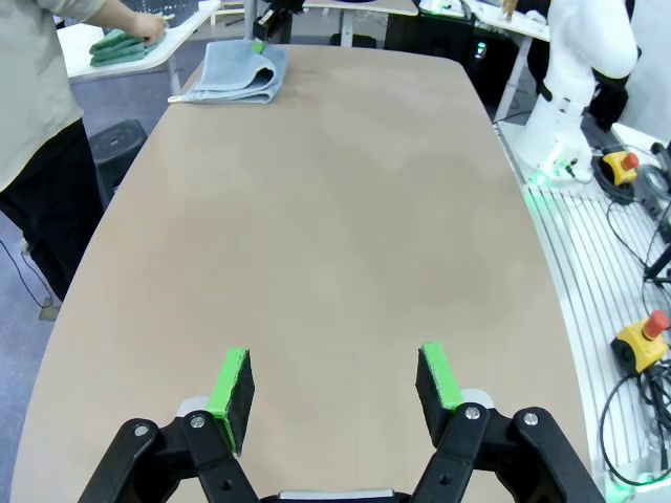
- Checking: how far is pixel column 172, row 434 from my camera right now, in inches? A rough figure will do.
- 4 inches.
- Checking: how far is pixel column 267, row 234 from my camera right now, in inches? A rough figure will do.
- 18 inches.
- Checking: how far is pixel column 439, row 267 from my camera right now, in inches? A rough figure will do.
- 17 inches.
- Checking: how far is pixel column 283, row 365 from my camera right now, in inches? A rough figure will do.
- 14 inches.
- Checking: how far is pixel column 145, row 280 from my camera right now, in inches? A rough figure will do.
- 16 inches.
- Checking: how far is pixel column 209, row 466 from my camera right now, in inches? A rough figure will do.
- 3 inches.
